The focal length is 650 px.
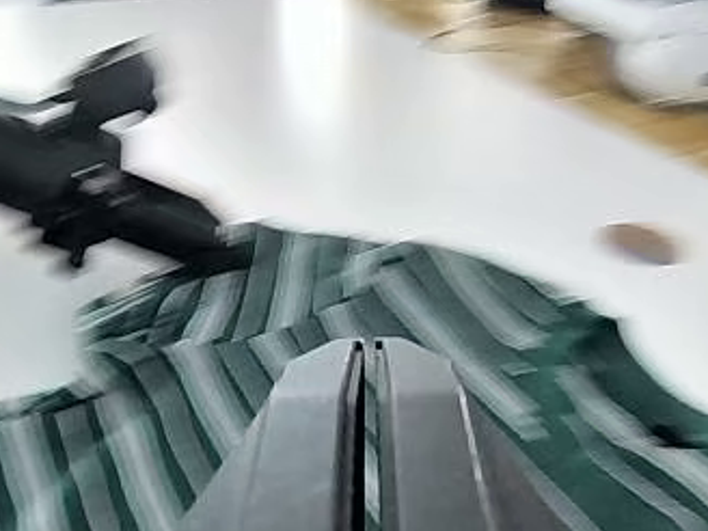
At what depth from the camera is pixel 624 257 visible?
0.39 metres

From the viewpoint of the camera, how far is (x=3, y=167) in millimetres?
296

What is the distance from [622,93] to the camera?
2.035 ft

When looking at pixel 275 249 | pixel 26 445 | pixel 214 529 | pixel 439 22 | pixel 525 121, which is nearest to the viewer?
pixel 214 529

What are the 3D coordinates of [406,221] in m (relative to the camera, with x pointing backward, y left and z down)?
(-0.417, -0.034, -0.028)

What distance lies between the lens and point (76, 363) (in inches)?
11.84

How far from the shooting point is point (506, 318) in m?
0.33

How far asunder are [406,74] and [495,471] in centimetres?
61.0

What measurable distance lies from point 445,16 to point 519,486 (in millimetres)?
831

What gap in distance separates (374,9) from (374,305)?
600 mm

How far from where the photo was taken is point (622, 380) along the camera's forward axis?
0.972 ft

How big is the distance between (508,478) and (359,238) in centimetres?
32.9

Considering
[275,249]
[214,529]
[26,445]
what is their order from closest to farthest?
[214,529], [26,445], [275,249]

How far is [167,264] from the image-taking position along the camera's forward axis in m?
0.35

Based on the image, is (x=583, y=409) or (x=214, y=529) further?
(x=583, y=409)

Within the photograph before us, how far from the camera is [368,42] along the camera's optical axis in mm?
721

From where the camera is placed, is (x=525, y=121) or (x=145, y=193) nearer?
(x=145, y=193)

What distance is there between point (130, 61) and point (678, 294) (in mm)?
317

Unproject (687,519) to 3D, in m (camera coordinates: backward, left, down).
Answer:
(-0.237, -0.126, 0.096)

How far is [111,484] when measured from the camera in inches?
9.69

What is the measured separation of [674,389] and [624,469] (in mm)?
62

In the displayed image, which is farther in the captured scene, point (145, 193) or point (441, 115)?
point (441, 115)

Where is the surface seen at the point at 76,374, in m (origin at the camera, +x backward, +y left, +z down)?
(-0.295, 0.123, 0.049)
